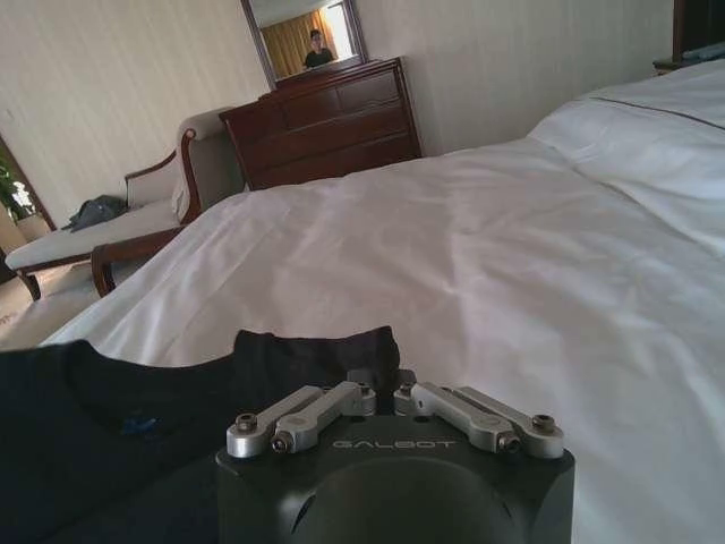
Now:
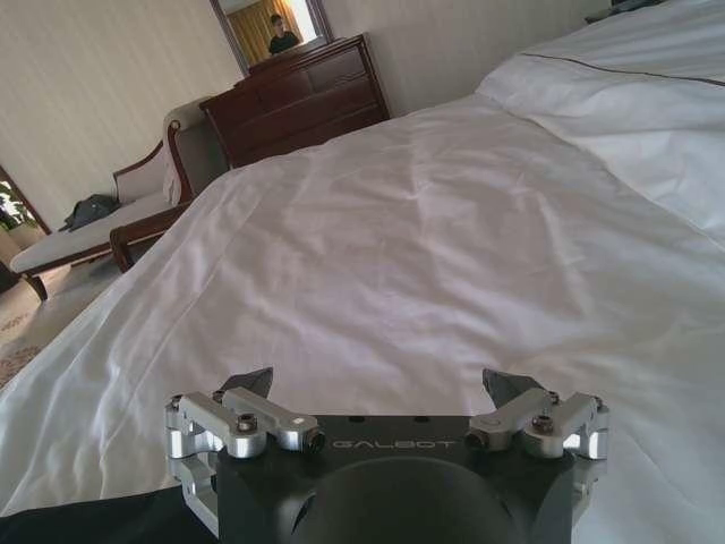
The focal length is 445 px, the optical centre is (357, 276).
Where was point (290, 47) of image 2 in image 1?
[323, 63]
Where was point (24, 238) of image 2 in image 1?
[33, 230]
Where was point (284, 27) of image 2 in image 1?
[322, 43]
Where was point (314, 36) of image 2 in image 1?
[349, 55]
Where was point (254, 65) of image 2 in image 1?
[282, 79]
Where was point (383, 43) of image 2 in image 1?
[421, 69]
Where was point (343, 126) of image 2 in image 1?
[369, 152]
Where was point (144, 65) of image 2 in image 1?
[169, 68]
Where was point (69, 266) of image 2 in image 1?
[69, 267]
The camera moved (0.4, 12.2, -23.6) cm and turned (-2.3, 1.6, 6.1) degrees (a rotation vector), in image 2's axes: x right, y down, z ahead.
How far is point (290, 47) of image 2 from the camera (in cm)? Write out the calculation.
Match in image 1: (323, 63)
Lens distortion: small
Without the rotation = (323, 63) rotated by (2.3, -1.6, -6.1) degrees = (286, 46)
Shift in x = 286 - 290 = -4 px, too small to triangulate
Depth: about 311.6 cm
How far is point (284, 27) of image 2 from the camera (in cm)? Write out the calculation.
Match in image 1: (322, 43)
Lens distortion: small
Without the rotation = (322, 43) rotated by (2.3, -1.6, -6.1) degrees = (282, 25)
Shift in x = 282 - 284 = -2 px, too small to triangulate
Depth: about 305.7 cm
